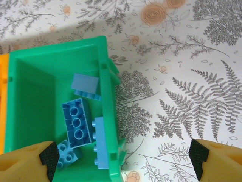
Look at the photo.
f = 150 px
**Question:** Robot, how far forward along the gripper's pointing direction is the studded blue brick at <69, 154> from your fingertips?
**Answer:** approximately 72 millimeters

**Question:** How far must I translate sideways so my jaws align with the studded blue brick at <69, 154>?
**Answer:** 72 millimeters to the left

**Question:** Up or down, and how much, to bring the fingers in line with the studded blue brick at <69, 154> in the wrist camera picture?
**Answer:** 88 millimeters down

